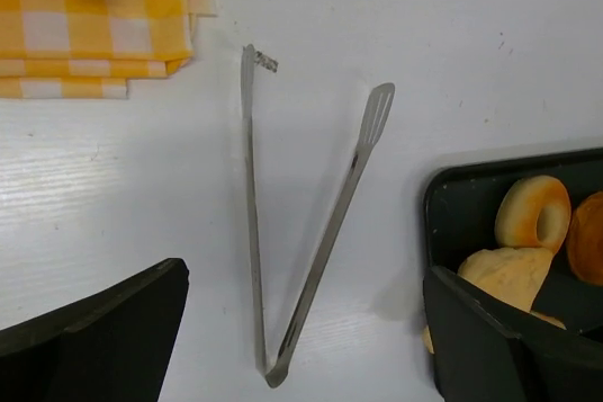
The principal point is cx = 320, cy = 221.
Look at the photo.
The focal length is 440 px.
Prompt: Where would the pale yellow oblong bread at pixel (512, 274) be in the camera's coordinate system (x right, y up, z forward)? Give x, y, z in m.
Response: (0.178, -0.049, 0.410)

